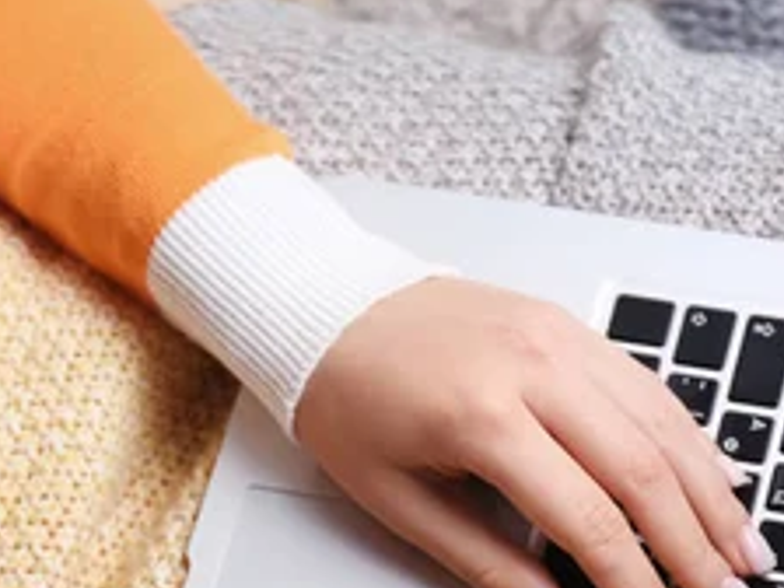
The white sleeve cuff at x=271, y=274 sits 101 cm from the camera.
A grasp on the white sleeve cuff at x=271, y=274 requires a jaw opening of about 9 cm.
